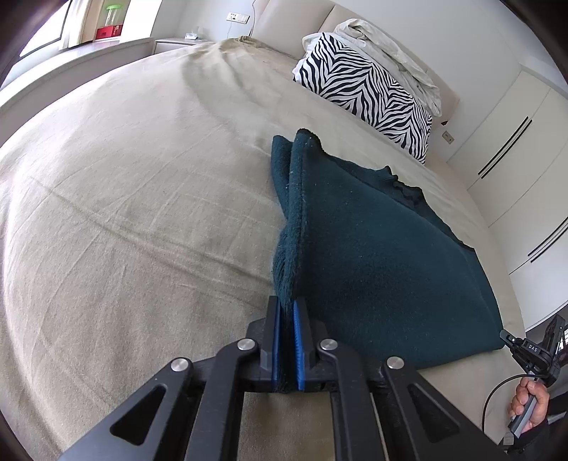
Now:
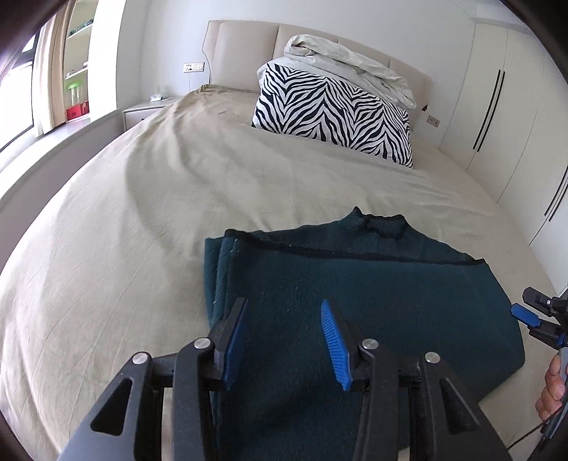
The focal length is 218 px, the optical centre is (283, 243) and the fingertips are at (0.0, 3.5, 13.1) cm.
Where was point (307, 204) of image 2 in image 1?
[347, 152]
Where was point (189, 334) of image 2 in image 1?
[256, 204]
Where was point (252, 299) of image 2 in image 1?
[319, 186]
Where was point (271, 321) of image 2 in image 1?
[335, 207]
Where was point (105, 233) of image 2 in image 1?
[159, 109]
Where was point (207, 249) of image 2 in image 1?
[276, 144]
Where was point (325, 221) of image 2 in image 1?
[364, 166]
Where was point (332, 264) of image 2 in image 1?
[373, 195]
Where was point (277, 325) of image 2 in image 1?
[339, 210]
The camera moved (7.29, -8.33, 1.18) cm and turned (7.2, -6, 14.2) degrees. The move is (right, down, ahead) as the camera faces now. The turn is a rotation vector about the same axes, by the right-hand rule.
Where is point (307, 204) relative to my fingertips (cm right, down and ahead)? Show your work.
Match in image 1: (347, 152)
Lens distortion: too large to triangulate
Depth ≈ 33.8 cm
Right of the camera = (x − centre x) × depth ÷ focal length = (307 − 283) × 33.8 ÷ 218 = 3.7 cm
Down from the camera = (y − centre y) × depth ÷ focal length = (204 − 243) × 33.8 ÷ 218 = -6.0 cm
Offset = (right, down, depth) − fingertips = (3.7, -6.0, 33.8) − (0.0, 3.5, 13.1) = (3.7, -9.5, 20.7) cm
Would the fingertips close on that exact spot? no
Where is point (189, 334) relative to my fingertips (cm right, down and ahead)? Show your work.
Match in image 1: (256, 204)
Lens distortion: too large to triangulate
Depth ≈ 16.1 cm
Right of the camera ≈ -8.0 cm
Down from the camera ≈ 7.8 cm
Offset = (right, down, depth) − fingertips = (-8.0, 7.8, 16.1) − (0.0, 3.5, 13.1) = (-8.0, 4.3, 3.0) cm
Would the fingertips close on that exact spot? no
